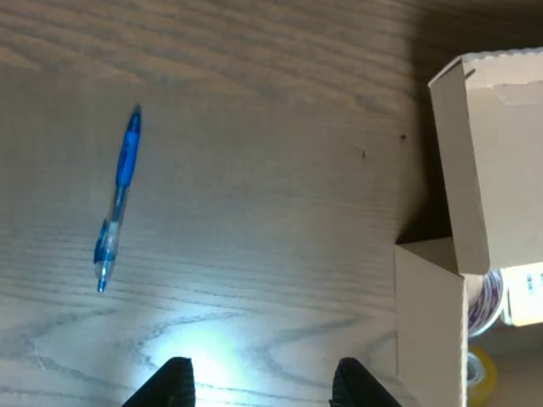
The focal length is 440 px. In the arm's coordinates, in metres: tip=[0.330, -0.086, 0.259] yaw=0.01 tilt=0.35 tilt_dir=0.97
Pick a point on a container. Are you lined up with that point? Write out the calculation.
Container: pixel (428, 326)
Where the gripper would land: (190, 209)
Offset right in the image ~ 0.185 m
Offset up in the image ~ -0.090 m
Image right, in the arm's axes = (cos(yaw), sin(yaw)) = (cos(0.01), sin(0.01)) = (1.000, 0.010)
Image up, in the arm's axes = (-sin(yaw), cos(yaw)) = (-0.010, 1.000)
Move = offset right * image right + offset up * image up = 0.185 * (1.000, 0.010) + (-0.090) * (-0.010, 1.000) = (0.186, -0.088) m
Goal = tip + move = (0.330, -0.086) + (0.186, -0.088) = (0.516, -0.174) m
Length of the move = sqrt(0.186**2 + (-0.088)**2) = 0.206 m
Lined up (within 0.02 m)? 0.206 >= 0.02, so no
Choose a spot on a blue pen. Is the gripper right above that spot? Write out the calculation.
Blue pen: pixel (118, 196)
Where the gripper would land: (190, 209)
Offset right in the image ~ -0.055 m
Offset up in the image ~ 0.011 m
Image right, in the arm's axes = (cos(yaw), sin(yaw)) = (cos(0.01), sin(0.01)) = (1.000, 0.010)
Image up, in the arm's axes = (-sin(yaw), cos(yaw)) = (-0.010, 1.000)
Move = offset right * image right + offset up * image up = -0.055 * (1.000, 0.010) + 0.011 * (-0.010, 1.000) = (-0.055, 0.010) m
Goal = tip + move = (0.330, -0.086) + (-0.055, 0.010) = (0.275, -0.076) m
Length of the move = sqrt((-0.055)**2 + 0.010**2) = 0.056 m
Lined up (within 0.02 m)? 0.056 >= 0.02, so no
